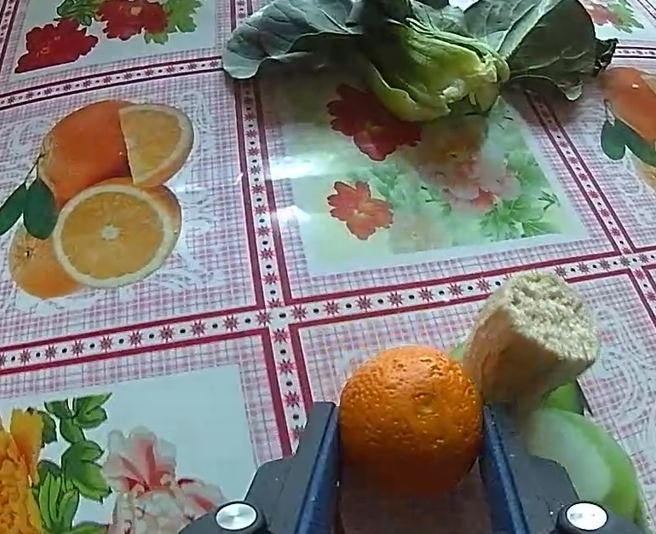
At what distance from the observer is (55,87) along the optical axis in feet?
0.662

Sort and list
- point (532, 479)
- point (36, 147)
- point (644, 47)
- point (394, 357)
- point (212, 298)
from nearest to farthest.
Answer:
point (532, 479)
point (394, 357)
point (212, 298)
point (36, 147)
point (644, 47)

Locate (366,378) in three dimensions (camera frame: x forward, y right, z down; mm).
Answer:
(113, 8, 24)

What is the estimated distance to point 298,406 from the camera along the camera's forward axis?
0.135 m

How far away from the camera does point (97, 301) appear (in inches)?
5.99

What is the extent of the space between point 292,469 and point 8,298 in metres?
0.118

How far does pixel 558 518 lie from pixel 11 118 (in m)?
0.239

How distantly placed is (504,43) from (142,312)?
189 mm

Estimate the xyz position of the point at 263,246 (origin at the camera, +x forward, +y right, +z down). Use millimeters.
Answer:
(166, -20, -7)

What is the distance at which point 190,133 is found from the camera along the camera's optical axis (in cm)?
19.3

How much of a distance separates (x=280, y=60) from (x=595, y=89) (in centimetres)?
15.0

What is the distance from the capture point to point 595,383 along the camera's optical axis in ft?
0.455

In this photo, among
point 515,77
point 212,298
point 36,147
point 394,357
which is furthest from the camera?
point 515,77

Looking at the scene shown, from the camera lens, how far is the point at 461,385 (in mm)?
110

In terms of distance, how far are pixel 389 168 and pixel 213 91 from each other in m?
0.081

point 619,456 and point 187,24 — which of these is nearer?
point 619,456

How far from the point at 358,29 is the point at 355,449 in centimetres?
16.4

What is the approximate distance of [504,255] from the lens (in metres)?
0.166

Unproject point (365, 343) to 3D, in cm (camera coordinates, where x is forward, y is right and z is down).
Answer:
(14.6, 1.0, 2.1)

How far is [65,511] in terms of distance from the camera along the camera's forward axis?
0.115 metres

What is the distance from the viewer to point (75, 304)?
0.151m

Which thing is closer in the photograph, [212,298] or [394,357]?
[394,357]

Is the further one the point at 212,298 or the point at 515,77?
the point at 515,77
